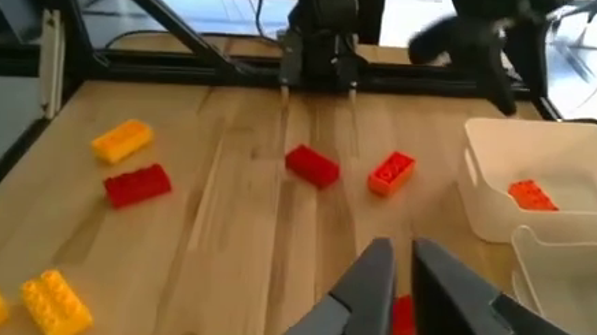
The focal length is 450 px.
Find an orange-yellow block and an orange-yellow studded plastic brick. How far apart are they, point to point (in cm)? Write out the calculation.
Orange-yellow block: pixel (115, 145), depth ≈ 53.5 cm
Orange-yellow studded plastic brick: pixel (58, 309), depth ≈ 36.9 cm
Offset across the image ≈ 15.8 cm
Depth offset = 53.5 − 36.9 = 16.6 cm
Distance = √(offset across the image² + depth offset²) = √(15.8² + 16.6²) = 22.9 cm
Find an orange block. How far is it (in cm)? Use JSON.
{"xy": [392, 172], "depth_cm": 54.8}
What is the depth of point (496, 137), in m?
0.553
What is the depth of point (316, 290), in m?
0.434
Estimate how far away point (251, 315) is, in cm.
40.6
